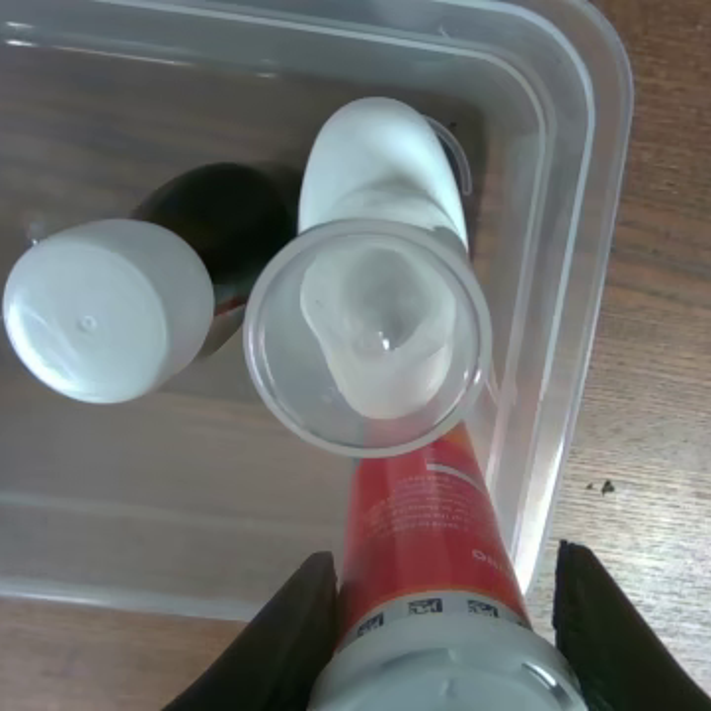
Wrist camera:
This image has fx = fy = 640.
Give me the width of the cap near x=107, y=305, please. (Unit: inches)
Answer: 1.3in
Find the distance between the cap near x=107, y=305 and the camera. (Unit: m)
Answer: 0.103m
